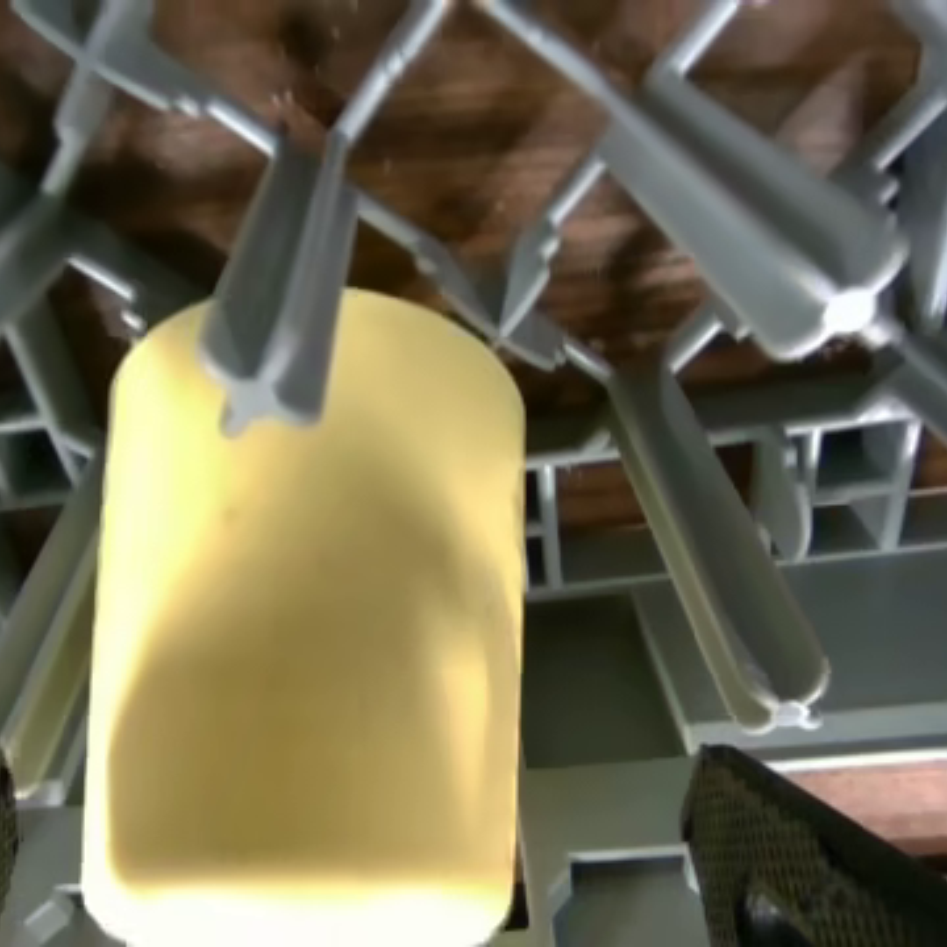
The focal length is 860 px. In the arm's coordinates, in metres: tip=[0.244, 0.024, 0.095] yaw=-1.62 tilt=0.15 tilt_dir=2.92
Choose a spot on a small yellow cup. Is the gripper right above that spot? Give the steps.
Small yellow cup: pixel (303, 656)
Going straight down, the gripper lands at: (351, 703)
Offset right in the picture ≈ -0.006 m
Offset up in the picture ≈ 0.003 m
Picture right, in the arm's axes = (cos(yaw), sin(yaw)) = (cos(-1.62), sin(-1.62)) = (-0.049, -0.999)
Picture up, in the arm's axes = (-sin(yaw), cos(yaw)) = (0.999, -0.049)
Move = offset right · picture right + offset up · picture up = -0.006 · (-0.049, -0.999) + 0.003 · (0.999, -0.049) = (0.003, 0.006) m
Target = tip + move = (0.244, 0.024) + (0.003, 0.006) = (0.247, 0.030) m
Length of the move = √(0.003² + 0.006²) = 0.007 m
Lined up (within 0.02 m)? 0.007 < 0.02, so yes
